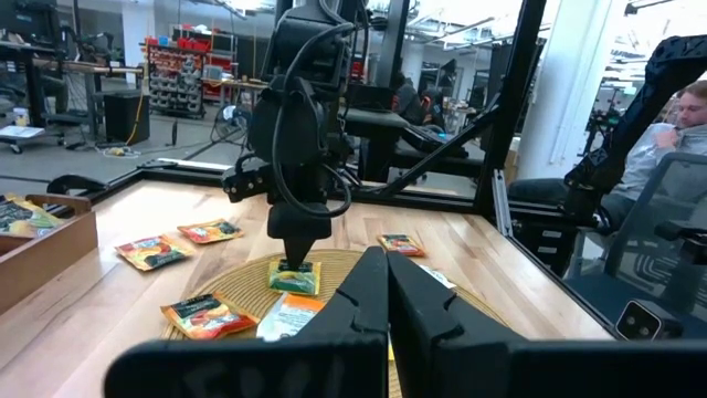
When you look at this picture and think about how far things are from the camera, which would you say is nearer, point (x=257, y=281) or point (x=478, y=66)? Point (x=257, y=281)
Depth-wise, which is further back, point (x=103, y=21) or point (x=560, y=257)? Point (x=103, y=21)
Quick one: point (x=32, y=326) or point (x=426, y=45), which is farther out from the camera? Point (x=426, y=45)
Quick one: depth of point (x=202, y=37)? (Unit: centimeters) 395 cm
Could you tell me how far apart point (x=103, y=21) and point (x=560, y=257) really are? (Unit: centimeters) 503 cm
